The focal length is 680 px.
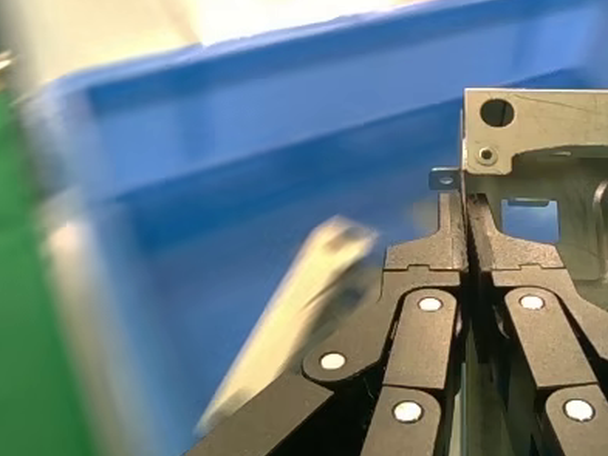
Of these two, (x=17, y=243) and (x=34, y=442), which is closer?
(x=34, y=442)

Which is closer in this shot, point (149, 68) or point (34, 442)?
point (149, 68)

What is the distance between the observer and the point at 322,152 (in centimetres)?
39.3

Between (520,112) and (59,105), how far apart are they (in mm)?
218

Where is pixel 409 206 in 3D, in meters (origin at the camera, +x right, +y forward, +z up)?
(0.062, 0.388, 0.013)

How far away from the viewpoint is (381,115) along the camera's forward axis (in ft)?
1.304

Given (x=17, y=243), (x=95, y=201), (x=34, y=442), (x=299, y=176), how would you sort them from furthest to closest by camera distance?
(x=17, y=243) > (x=34, y=442) > (x=299, y=176) > (x=95, y=201)

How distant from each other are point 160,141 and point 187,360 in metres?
0.110

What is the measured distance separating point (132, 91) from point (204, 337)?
0.121m

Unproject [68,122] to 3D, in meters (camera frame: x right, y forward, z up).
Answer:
(-0.099, 0.313, 0.046)

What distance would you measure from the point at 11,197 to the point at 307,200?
0.431 metres

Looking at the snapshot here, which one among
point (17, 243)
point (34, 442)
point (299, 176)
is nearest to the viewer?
point (299, 176)

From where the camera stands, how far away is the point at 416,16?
364 millimetres

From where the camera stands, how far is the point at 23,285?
25.54 inches

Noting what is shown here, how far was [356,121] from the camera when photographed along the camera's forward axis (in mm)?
393

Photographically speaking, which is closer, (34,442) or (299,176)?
(299,176)

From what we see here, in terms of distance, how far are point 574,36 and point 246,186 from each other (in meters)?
0.226

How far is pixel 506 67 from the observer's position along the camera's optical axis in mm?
404

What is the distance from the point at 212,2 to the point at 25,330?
1.058 feet

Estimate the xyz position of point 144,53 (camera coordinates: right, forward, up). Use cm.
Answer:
(-9.8, 44.9, 11.1)

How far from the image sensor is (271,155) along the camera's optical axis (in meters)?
0.384

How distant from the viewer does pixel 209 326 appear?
0.328 m

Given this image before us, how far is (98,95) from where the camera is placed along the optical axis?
0.329 meters
